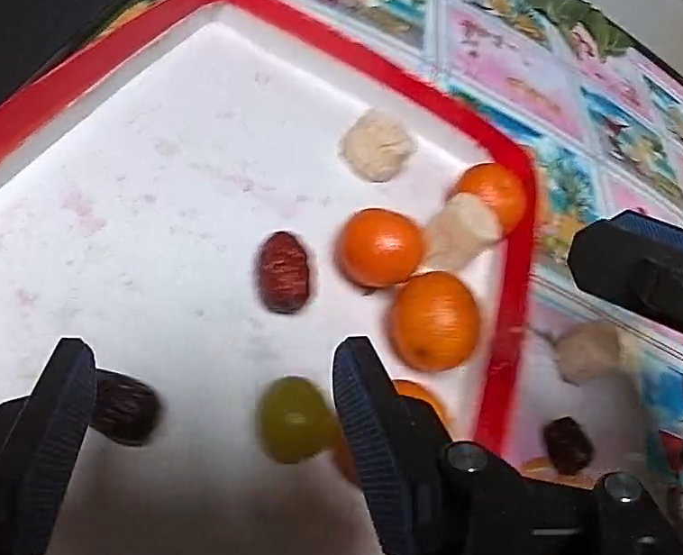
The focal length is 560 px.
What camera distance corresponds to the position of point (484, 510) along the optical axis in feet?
0.24

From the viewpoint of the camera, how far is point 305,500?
16.6 cm

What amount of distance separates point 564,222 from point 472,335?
0.16 m

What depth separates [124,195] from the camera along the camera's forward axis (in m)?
0.20

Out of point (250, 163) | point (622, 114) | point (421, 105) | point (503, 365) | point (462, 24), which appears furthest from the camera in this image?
point (622, 114)

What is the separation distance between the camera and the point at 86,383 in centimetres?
10.4

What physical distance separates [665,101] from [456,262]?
54.8 centimetres

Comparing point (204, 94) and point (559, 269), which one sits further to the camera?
point (559, 269)

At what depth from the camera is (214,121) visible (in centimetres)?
23.9

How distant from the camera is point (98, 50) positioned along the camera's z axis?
19.8 centimetres

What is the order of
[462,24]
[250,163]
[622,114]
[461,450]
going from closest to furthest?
[461,450]
[250,163]
[462,24]
[622,114]

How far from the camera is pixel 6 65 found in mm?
207

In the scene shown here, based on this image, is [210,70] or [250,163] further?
[210,70]

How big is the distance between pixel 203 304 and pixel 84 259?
0.146ft

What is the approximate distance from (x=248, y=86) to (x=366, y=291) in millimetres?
122

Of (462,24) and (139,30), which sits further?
(462,24)

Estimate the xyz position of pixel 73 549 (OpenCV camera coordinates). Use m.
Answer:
(-0.069, 0.078, 0.128)

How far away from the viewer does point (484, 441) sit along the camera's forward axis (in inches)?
7.35

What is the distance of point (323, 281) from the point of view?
0.21 metres

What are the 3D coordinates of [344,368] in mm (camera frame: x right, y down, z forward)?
(1, 19, 117)

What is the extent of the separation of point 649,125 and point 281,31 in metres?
0.43

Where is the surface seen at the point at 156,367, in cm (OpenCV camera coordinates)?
(-5.8, 2.9, 16.8)

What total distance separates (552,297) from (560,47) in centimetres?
35.8
